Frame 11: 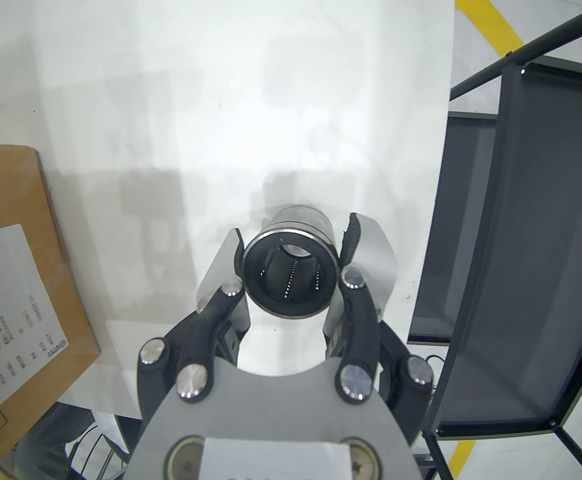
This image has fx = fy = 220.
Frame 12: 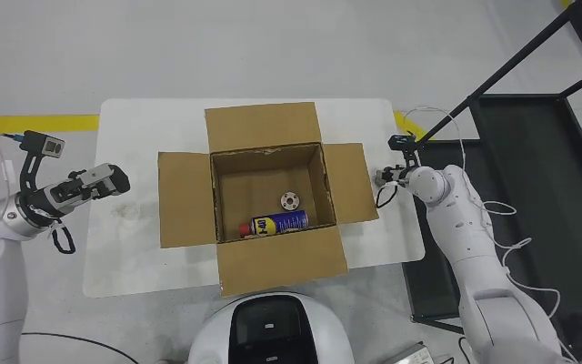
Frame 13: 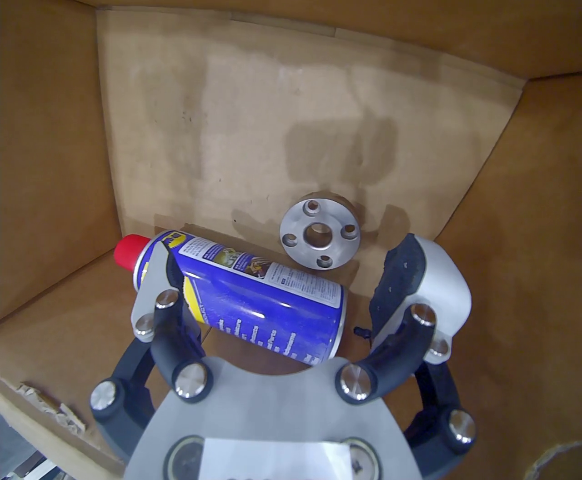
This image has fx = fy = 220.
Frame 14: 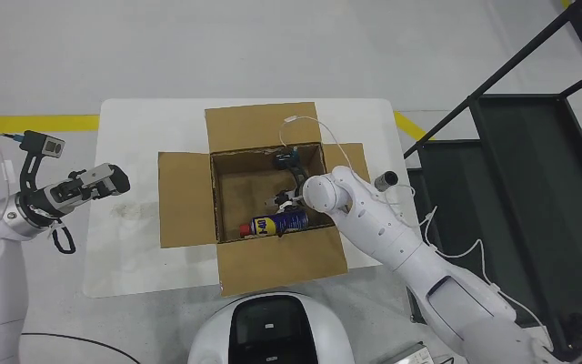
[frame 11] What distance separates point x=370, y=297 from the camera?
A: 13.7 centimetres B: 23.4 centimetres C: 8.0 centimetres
C
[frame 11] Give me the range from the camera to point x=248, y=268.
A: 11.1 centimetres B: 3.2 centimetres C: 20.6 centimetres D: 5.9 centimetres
A
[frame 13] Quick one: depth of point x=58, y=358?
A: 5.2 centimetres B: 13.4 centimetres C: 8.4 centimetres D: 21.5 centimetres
B
